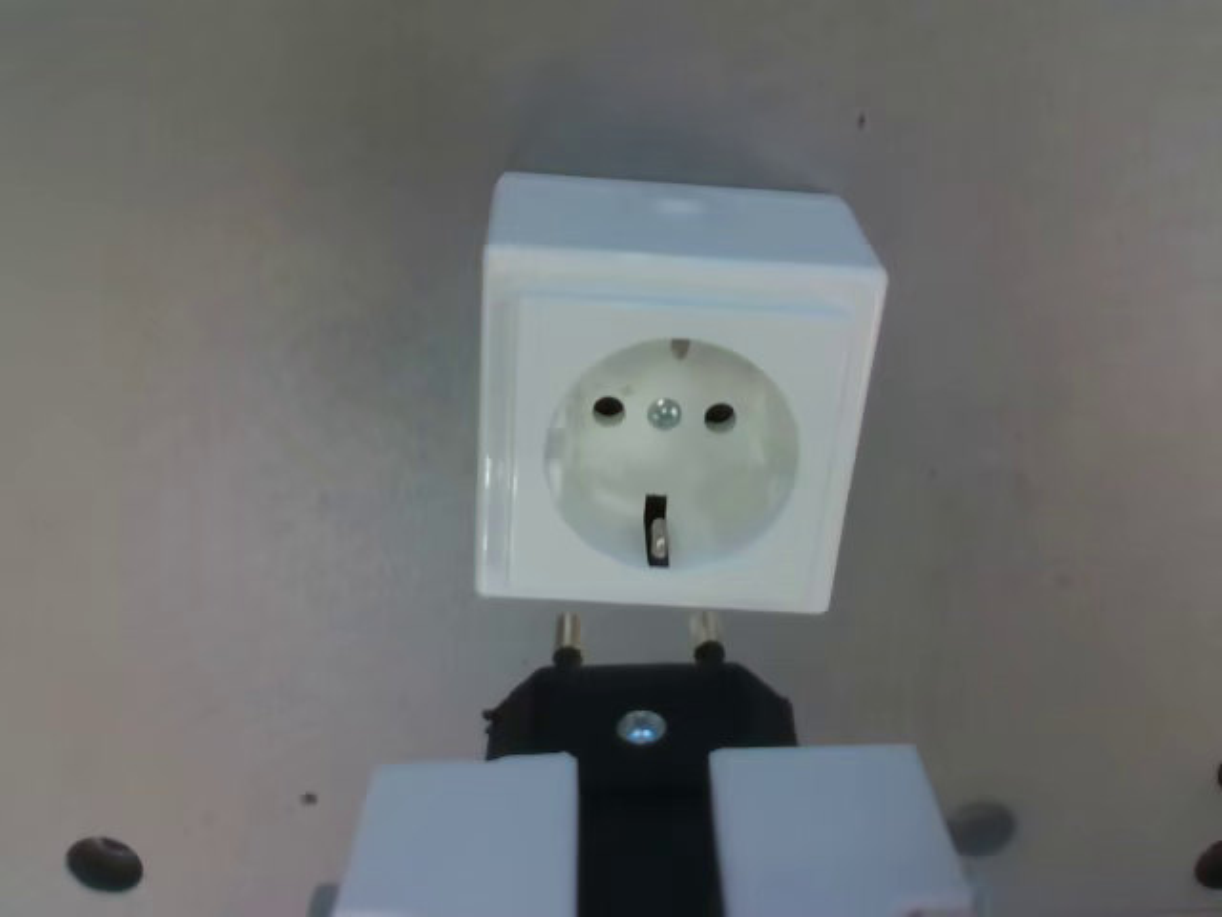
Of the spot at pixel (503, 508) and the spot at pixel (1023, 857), the spot at pixel (503, 508) is higher.
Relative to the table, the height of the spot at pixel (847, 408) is 5cm.
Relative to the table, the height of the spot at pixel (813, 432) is 5cm.
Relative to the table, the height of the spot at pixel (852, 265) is 5cm.
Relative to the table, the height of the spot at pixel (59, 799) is 0cm.
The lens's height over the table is 21cm.
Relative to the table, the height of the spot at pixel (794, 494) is 5cm.
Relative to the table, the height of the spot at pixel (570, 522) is 5cm.
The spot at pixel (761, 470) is 4cm above the table.
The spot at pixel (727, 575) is 5cm above the table.
